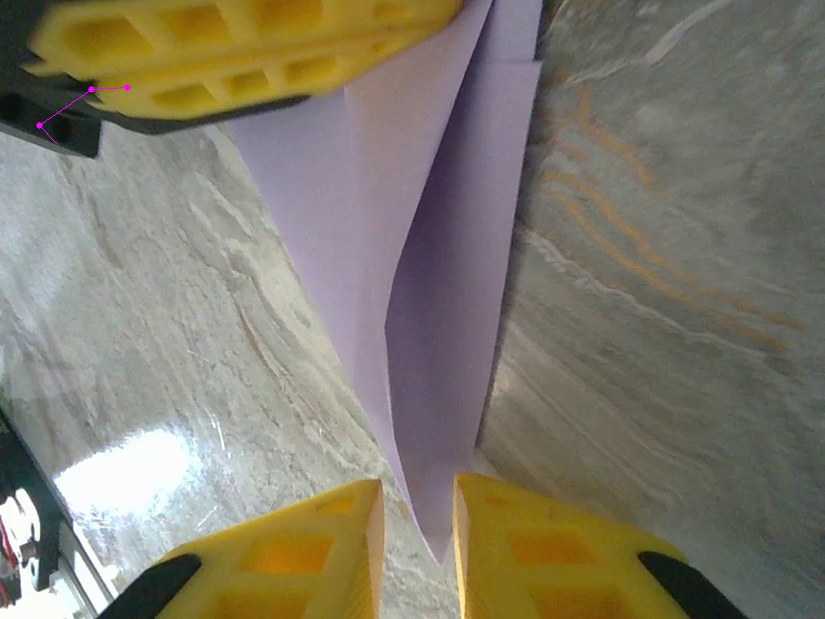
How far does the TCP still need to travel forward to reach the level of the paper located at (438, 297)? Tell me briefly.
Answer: I'd say 0.9 in.
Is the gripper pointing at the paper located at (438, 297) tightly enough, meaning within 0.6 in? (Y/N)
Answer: N
